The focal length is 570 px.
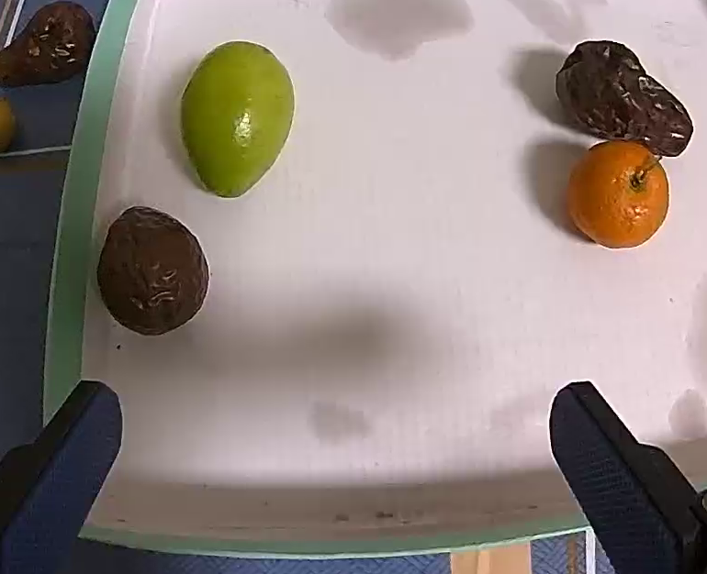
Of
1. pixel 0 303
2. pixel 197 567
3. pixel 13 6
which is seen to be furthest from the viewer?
pixel 13 6

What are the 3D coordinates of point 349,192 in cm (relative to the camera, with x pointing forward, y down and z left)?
(18.9, -3.2, 0.1)

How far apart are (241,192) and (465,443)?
10.6cm

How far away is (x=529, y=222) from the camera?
0.604ft

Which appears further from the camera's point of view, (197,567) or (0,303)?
(0,303)

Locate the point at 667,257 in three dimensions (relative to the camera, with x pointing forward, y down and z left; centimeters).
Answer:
(17.9, -0.8, -11.2)

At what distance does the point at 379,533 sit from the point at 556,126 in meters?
0.153

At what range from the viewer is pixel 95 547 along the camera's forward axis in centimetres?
15.8

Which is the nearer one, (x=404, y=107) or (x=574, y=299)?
(x=574, y=299)

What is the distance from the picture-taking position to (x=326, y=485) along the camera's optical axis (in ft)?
0.538

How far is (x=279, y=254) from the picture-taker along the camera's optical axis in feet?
0.603

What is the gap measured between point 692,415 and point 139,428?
0.603 ft

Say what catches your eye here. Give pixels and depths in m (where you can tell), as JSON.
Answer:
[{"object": "white tray", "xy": [381, 532]}, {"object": "green fruit", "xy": [237, 129], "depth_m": 0.166}, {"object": "dark round fruit", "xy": [152, 283], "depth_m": 0.153}]

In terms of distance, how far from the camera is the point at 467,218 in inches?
7.30

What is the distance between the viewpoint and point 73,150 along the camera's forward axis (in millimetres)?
168

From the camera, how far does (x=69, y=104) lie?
207 millimetres

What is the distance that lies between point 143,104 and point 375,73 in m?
0.092

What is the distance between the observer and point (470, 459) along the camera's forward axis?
16.5cm
